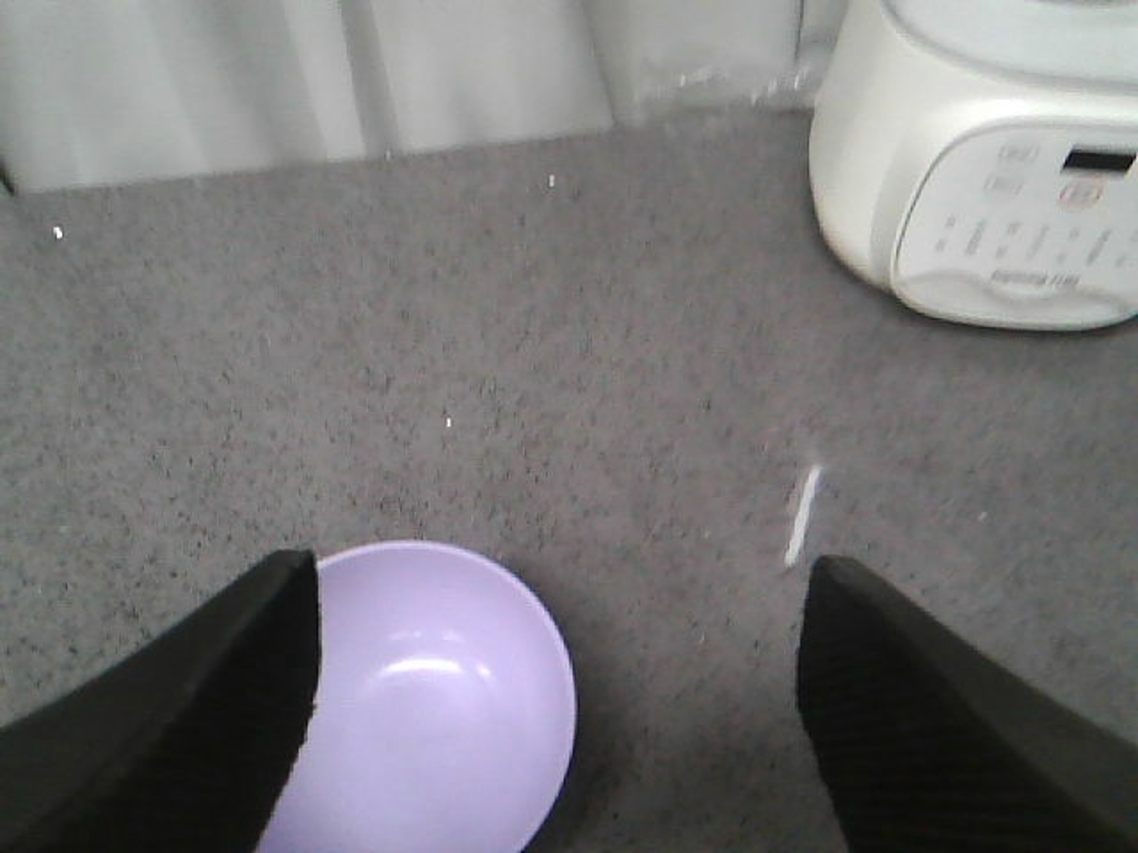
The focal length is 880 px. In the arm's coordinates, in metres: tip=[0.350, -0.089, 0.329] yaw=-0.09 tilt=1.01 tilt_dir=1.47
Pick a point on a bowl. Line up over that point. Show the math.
Bowl: at (436, 750)
Where the gripper would land: below the image
Error right in the image ≈ -0.039 m
Error up in the image ≈ 0.050 m
Image right, in the arm's axes = (cos(yaw), sin(yaw)) = (cos(-0.09), sin(-0.09)) = (0.996, -0.090)
Image up, in the arm's axes = (-sin(yaw), cos(yaw)) = (0.090, 0.996)
Move = error right × image right + error up × image up = -0.039 × (0.996, -0.090) + 0.050 × (0.090, 0.996) = (-0.034, 0.053) m
New position = tip + move = (0.350, -0.089) + (-0.034, 0.053) = (0.316, -0.036) m
Length of the move = √((-0.034)² + 0.053²) = 0.063 m
Lined up to begin with (within 0.02 m)? 0.063 ≥ 0.02, so no
